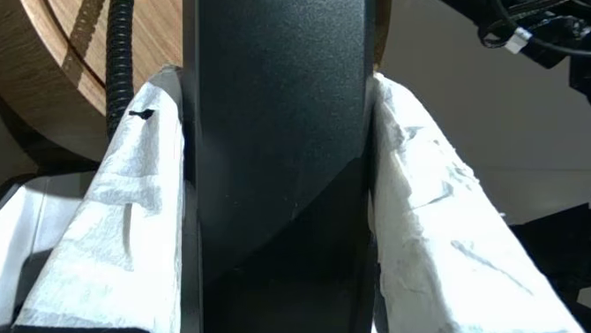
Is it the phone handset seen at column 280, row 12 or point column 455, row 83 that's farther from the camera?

point column 455, row 83

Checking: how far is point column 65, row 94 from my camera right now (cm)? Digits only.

38.9

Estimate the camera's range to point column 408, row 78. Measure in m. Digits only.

1.204

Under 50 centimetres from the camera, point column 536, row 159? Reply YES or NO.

NO

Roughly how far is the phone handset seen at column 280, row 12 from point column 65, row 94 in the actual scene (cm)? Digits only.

34.1

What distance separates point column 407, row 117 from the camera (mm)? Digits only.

91

